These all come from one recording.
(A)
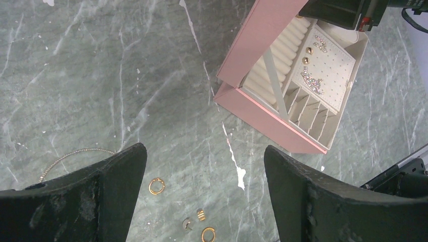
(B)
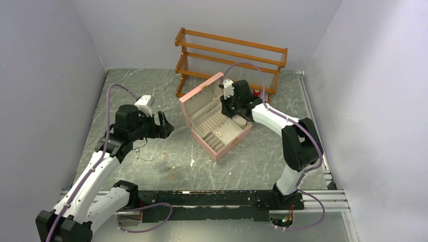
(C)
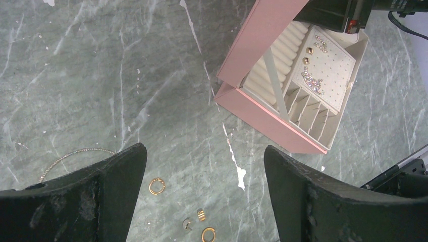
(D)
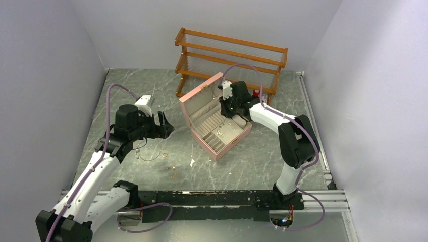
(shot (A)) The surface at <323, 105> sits 12.8 inches from the camera.
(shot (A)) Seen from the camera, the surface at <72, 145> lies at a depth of 10.6 inches.
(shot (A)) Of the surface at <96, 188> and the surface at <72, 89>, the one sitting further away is the surface at <72, 89>.
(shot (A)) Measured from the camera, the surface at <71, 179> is 3.3 inches away.
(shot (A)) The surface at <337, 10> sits 11.3 inches from the camera.
